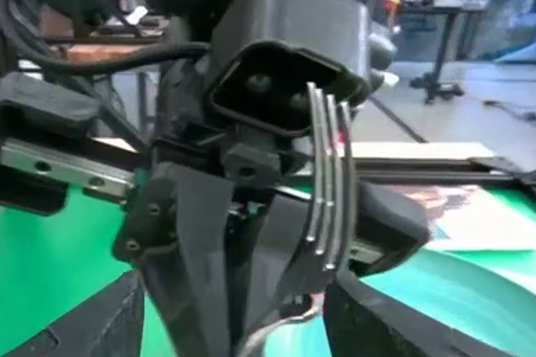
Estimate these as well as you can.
Q1. side-to-side offset of the plate @ column 443, row 285 from fingertips
A1. 21.0 cm right

Q2. how much further forward from the jaw tips to the plate @ column 443, row 285
A2. 26.8 cm

